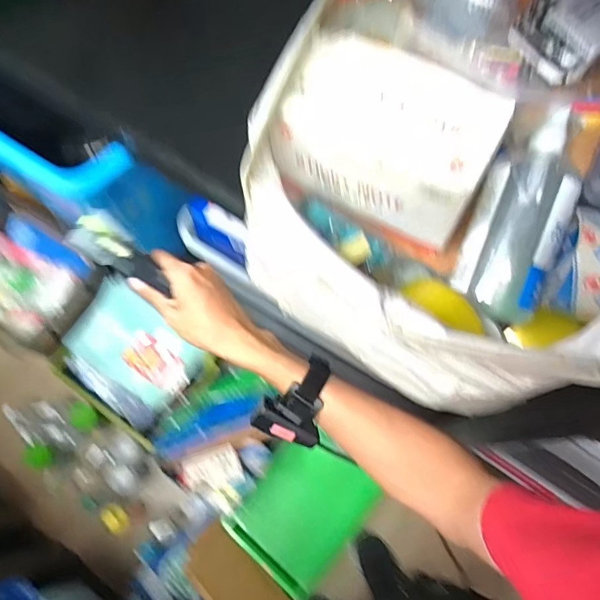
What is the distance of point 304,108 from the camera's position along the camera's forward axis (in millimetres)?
345

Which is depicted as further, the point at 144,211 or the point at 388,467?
the point at 144,211

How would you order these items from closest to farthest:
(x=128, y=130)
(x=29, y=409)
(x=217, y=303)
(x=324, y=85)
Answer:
(x=324, y=85), (x=217, y=303), (x=128, y=130), (x=29, y=409)

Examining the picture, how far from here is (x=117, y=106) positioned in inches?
27.75

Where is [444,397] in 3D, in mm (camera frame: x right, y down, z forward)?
(113, 76, 356)

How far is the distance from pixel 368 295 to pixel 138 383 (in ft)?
3.518

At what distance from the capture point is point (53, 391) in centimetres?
127.2

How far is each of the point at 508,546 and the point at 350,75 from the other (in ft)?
1.150

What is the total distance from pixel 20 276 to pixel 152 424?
0.597 m

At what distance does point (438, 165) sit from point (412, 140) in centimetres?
2.8

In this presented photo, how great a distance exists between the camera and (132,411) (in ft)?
3.993

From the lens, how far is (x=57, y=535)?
48.04 inches

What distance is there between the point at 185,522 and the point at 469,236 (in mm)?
1142

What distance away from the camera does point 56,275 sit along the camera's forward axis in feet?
4.440

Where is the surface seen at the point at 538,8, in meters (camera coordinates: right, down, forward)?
(0.197, -0.241, 0.376)

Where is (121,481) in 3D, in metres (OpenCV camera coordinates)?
(-0.448, 0.455, 1.143)

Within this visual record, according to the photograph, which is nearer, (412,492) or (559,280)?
(559,280)

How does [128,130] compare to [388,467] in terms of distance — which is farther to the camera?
[128,130]

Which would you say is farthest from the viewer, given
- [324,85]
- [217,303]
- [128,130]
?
[128,130]

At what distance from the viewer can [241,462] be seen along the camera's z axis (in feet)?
3.742

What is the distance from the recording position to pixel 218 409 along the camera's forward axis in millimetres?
1174

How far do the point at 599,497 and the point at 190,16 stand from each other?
3.119ft

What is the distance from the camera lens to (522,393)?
0.324 meters
